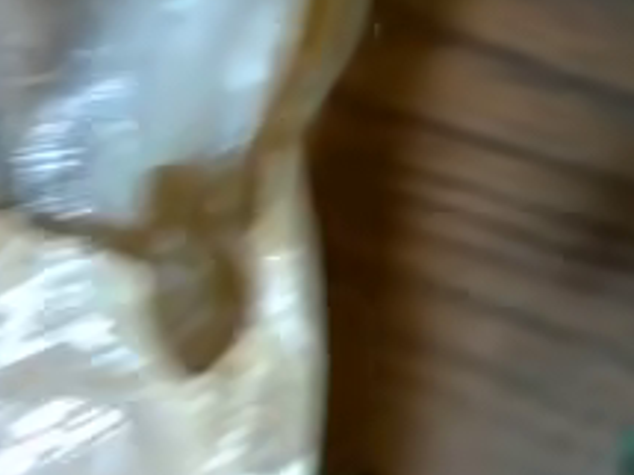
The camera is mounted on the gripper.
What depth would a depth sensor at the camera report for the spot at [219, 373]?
0.116 m
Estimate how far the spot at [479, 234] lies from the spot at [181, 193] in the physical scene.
0.036 m
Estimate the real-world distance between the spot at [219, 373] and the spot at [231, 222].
0.019 m
